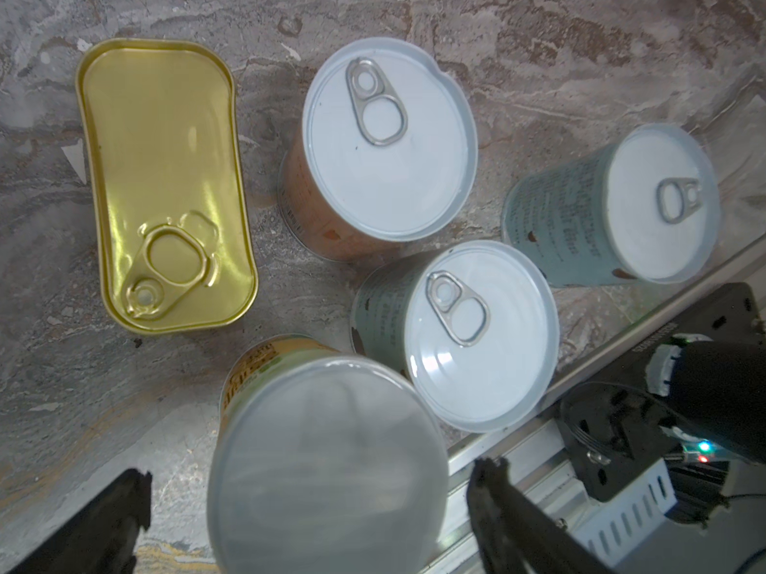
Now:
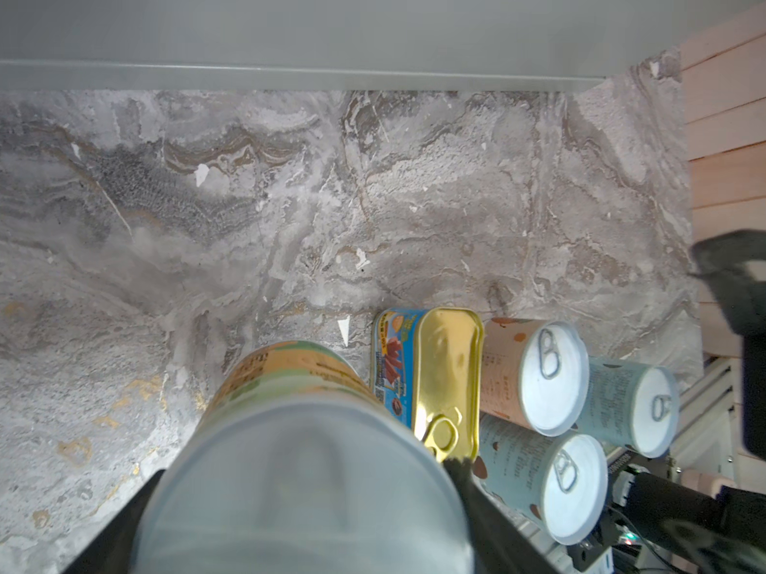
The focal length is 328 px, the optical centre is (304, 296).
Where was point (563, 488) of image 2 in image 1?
[458, 337]
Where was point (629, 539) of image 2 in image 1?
[703, 453]
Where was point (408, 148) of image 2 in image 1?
out of view
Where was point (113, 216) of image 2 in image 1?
out of view
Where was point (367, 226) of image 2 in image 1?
[91, 6]
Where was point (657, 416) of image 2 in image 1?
[672, 216]
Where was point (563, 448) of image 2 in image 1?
[443, 267]
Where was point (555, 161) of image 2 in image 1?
out of view
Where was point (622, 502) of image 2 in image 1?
[663, 390]
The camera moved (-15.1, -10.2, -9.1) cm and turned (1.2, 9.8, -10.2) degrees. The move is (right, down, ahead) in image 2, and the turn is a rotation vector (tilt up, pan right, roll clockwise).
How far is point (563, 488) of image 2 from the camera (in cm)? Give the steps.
Match in image 1: (458, 337)
Lens distortion: small, but non-square pixels can throw off triangulation
Depth ~ 23.7 cm
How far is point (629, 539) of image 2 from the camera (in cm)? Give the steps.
Match in image 1: (703, 453)
Lens distortion: small, but non-square pixels can throw off triangulation
Depth ~ 37.8 cm
